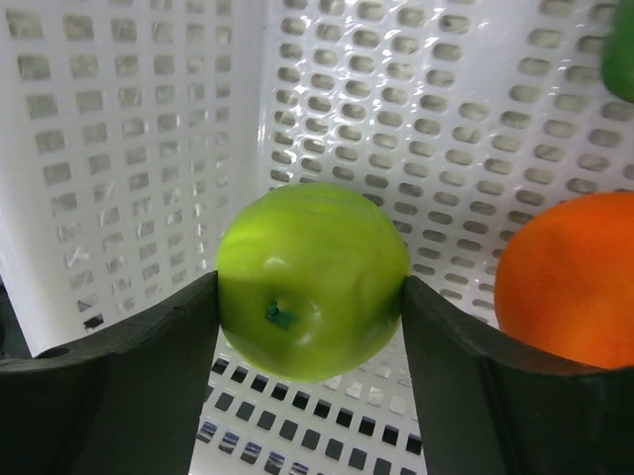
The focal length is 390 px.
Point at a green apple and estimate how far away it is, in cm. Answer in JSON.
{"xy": [313, 261], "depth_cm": 12.2}
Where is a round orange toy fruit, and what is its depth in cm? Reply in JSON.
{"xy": [565, 281], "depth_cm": 11.6}
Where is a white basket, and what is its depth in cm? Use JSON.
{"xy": [155, 114], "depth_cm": 14.1}
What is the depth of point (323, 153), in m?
0.180
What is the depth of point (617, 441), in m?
0.041
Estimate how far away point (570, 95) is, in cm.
13.9
